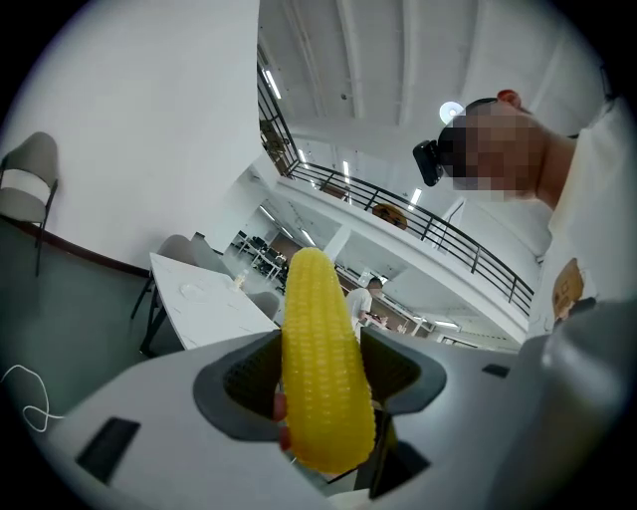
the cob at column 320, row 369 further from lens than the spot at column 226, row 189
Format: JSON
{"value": false}
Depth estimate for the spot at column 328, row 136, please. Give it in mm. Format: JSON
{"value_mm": 4454}
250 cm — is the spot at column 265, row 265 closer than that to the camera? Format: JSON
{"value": false}
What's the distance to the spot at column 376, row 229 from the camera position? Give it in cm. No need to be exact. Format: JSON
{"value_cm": 275}
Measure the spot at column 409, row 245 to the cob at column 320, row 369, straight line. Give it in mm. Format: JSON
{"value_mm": 2922}
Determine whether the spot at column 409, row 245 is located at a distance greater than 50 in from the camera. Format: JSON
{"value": true}
